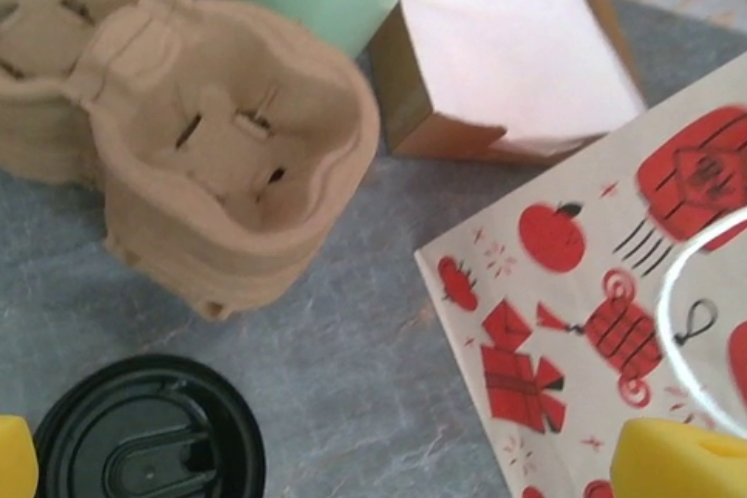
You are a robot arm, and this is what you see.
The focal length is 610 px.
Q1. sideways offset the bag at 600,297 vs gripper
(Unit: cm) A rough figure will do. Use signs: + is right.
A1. 13

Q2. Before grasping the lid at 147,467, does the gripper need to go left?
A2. Yep.

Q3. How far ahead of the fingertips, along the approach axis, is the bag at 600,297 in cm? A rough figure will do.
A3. 18

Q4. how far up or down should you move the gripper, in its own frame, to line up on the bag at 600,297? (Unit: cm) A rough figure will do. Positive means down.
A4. 9

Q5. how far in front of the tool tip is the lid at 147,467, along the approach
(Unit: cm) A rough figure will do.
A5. 11

